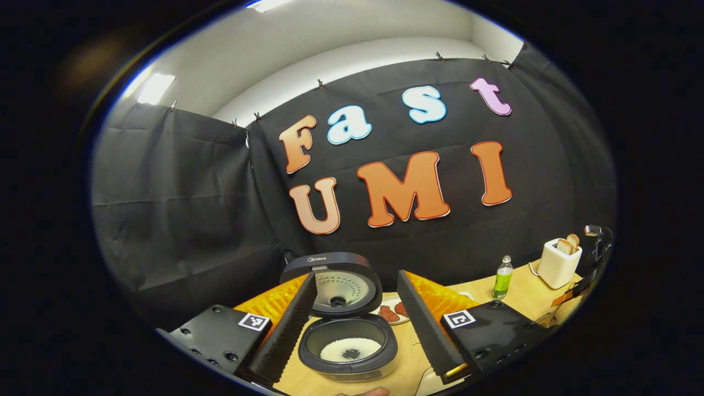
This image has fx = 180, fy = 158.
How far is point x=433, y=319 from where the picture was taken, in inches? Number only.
2.7

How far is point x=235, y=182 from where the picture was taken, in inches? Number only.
36.0

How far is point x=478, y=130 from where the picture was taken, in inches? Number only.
21.3

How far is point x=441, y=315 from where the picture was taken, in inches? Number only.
2.8

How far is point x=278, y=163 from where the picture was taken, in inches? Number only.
40.0

